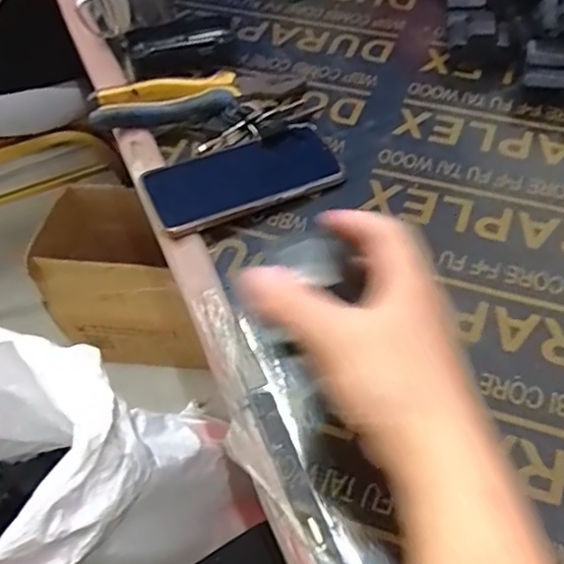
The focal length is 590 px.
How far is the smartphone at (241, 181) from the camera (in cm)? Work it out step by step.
Edges: (149, 208), (333, 153)
Real size across the view ≈ 16.5 cm
Size in the image = √((333 − 149)² + (208 − 153)²) = 192 px
Distance from the camera = focal length × real size ÷ size in the image = 590 × 16.5 ÷ 192 = 50.7 cm
